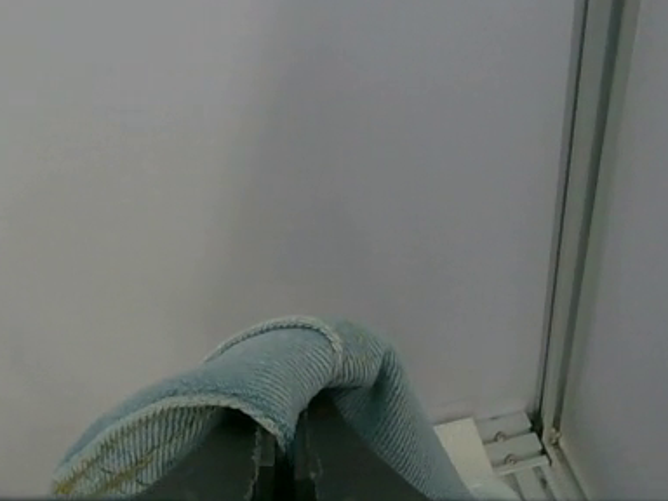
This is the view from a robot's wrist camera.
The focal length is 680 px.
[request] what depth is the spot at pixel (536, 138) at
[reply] About 544 mm.
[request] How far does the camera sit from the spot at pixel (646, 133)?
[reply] It's about 469 mm away.
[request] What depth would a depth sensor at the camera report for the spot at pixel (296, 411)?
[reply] Roughly 111 mm from the viewpoint.
